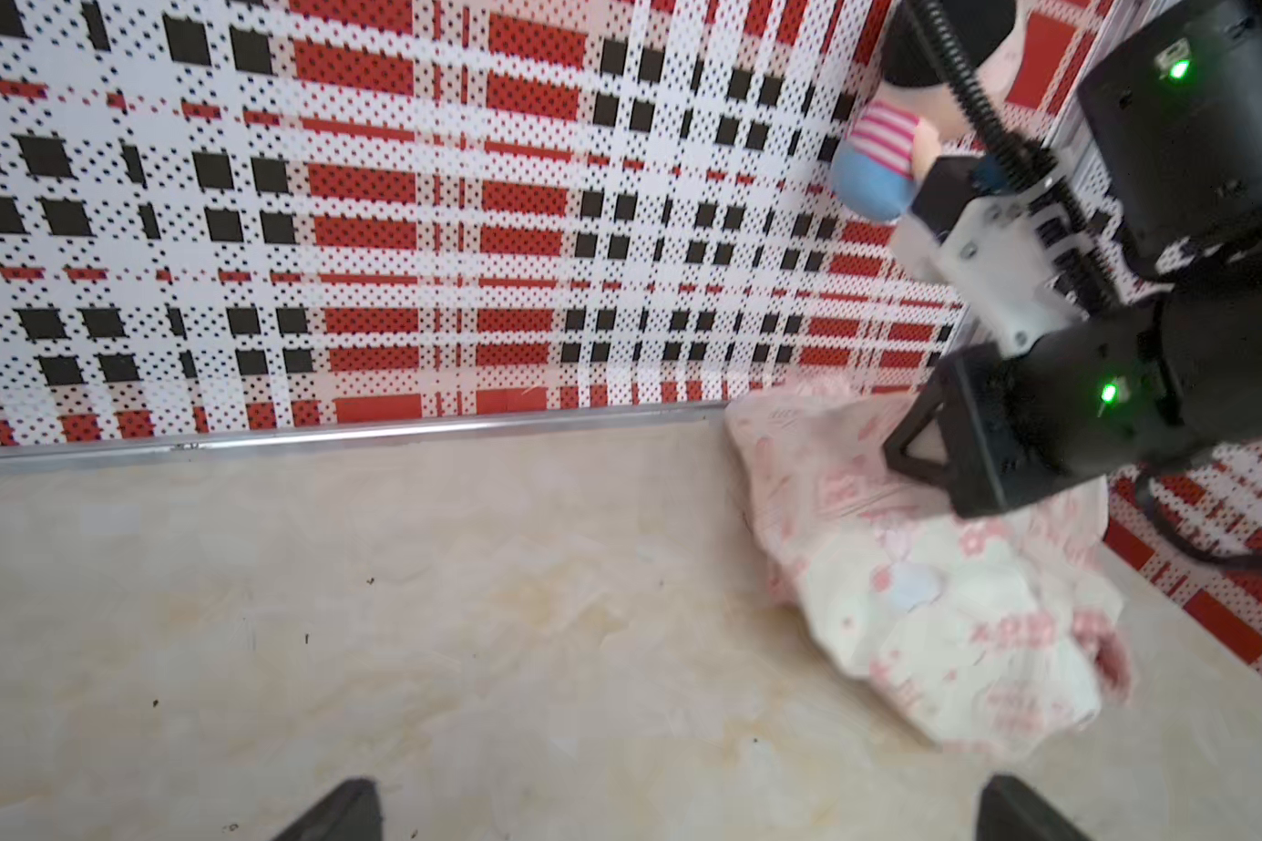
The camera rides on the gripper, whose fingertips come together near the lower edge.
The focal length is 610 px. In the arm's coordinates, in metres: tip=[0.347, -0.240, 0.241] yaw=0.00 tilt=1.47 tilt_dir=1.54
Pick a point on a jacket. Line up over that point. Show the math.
Jacket: at (928, 622)
Spot straight below the gripper: below the image
Error right in the image ≈ 0.171 m
Error up in the image ≈ 0.183 m
Image right, in the arm's axes = (cos(yaw), sin(yaw)) = (cos(0.00), sin(0.00)) = (1.000, 0.000)
Image up, in the arm's axes = (-sin(yaw), cos(yaw)) = (0.000, 1.000)
Move = error right * image right + error up * image up = 0.171 * (1.000, 0.000) + 0.183 * (0.000, 1.000) = (0.171, 0.183) m
Goal = tip + move = (0.347, -0.240) + (0.171, 0.183) = (0.518, -0.057) m
Distance to move = sqrt(0.171^2 + 0.183^2) = 0.250 m
Already lined up (within 0.02 m)? 0.250 >= 0.02, so no
